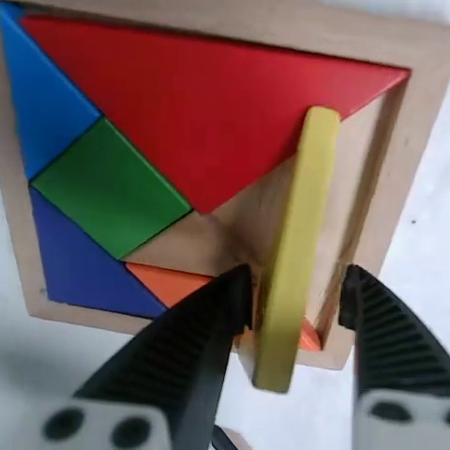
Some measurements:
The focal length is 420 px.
The segment joining the red triangle at pixel x=208, y=103 and the green square at pixel x=109, y=187 has a length of 1.6 in.
Measured across, the green square comes to 1.3 in.
The scene depth at the wooden tray is 4.2 in.
